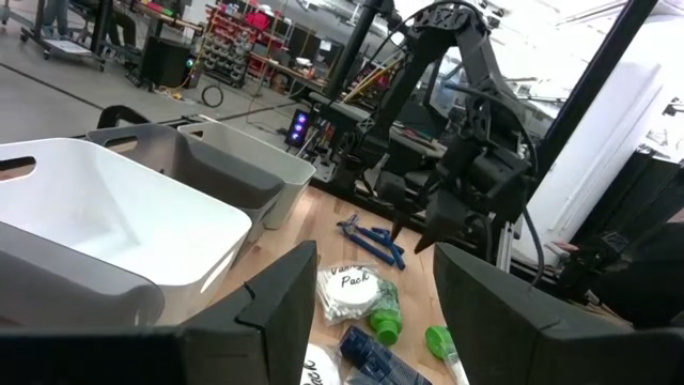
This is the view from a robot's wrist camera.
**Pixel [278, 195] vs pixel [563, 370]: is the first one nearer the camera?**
Nope

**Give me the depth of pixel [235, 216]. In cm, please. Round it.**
35 cm

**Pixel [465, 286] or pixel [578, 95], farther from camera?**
Pixel [578, 95]

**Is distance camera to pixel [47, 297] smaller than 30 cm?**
Yep

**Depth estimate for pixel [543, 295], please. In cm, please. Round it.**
7 cm

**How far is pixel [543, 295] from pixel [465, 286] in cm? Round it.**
2 cm

